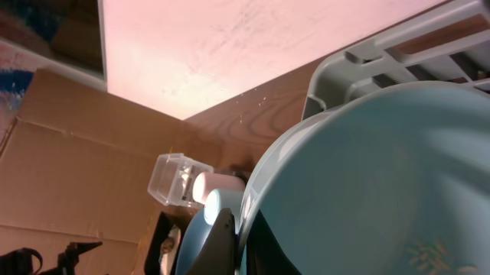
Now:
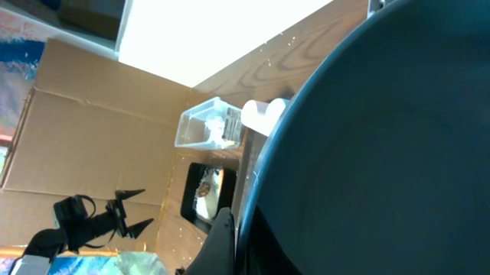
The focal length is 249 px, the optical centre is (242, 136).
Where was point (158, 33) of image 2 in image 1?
[136, 74]
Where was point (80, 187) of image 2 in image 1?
[52, 224]
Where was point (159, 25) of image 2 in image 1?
[135, 68]
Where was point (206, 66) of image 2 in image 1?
[190, 106]
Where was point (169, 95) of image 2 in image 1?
[158, 128]
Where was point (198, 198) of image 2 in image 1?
[162, 254]
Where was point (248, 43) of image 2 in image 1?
[225, 92]
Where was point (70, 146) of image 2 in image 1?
[48, 178]
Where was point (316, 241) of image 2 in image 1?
out of view
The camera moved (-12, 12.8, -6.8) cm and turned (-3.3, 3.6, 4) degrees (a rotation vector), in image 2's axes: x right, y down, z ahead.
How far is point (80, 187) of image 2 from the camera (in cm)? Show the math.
Match in image 1: (52, 224)
Lens distortion: small
With the camera's turn undone = (52, 224) rotated by (3.3, -3.6, -4) degrees = (37, 226)
Disparity in x = 37 − 80 = -43 px
Pixels from centre = 37 − 242 = -205 px
Depth = (focal length × move right − pixels from centre × move ahead) / disparity = (249 × (-12) − (-205) × (-6.8)) / (-43) = (-2988 − 1394) / (-43) = -4382 / (-43) = 101.9 cm
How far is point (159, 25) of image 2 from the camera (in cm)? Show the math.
Match in image 1: (135, 68)
Lens distortion: small
With the camera's turn undone = (135, 68) rotated by (3.3, -3.6, -4) degrees = (109, 59)
Disparity in x = 109 − 159 = -50 px
Pixels from centre = 109 − 242 = -133 px
Depth = (focal length × move right − pixels from centre × move ahead) / disparity = (249 × (-12) − (-133) × (-6.8)) / (-50) = (-2988 − 904.4) / (-50) = -3892.4 / (-50) = 77.8 cm
